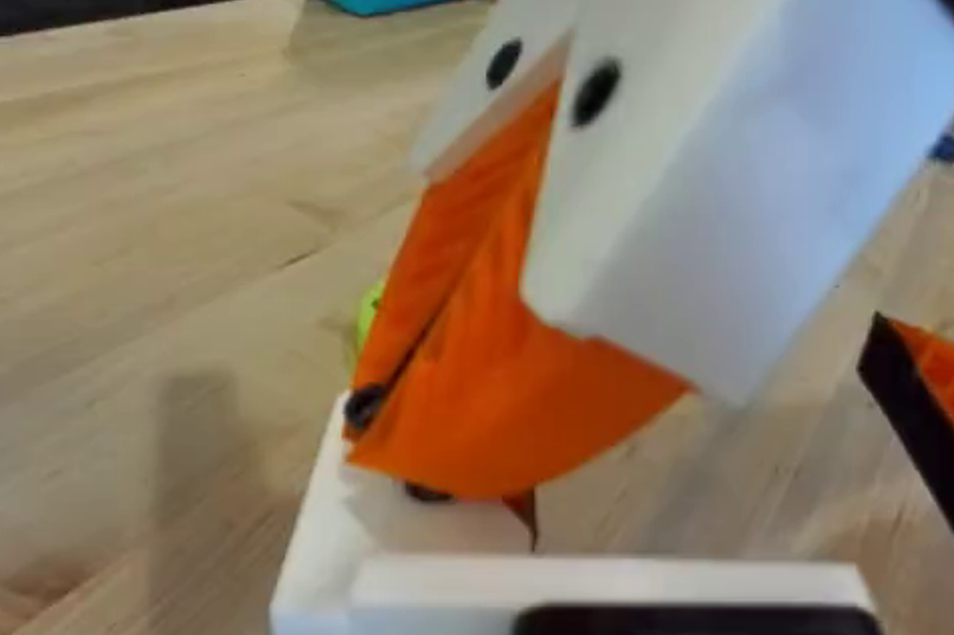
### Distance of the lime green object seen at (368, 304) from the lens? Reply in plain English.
It's 365 mm away.

